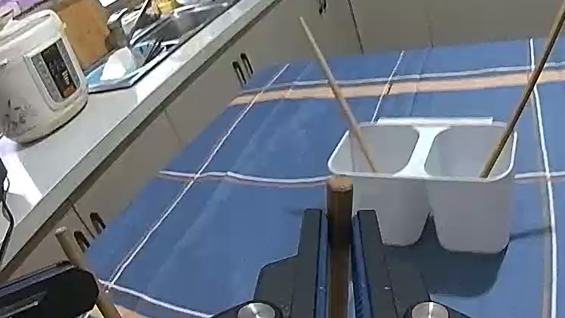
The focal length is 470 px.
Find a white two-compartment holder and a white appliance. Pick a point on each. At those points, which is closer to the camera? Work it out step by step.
White two-compartment holder: at (429, 161), depth ≈ 37.3 cm
White appliance: at (27, 69), depth ≈ 89.5 cm
Comparison: 37.3 < 89.5
Closer to the camera: white two-compartment holder
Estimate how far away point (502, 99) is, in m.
0.576
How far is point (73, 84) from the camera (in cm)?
101.4
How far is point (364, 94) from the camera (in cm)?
68.8
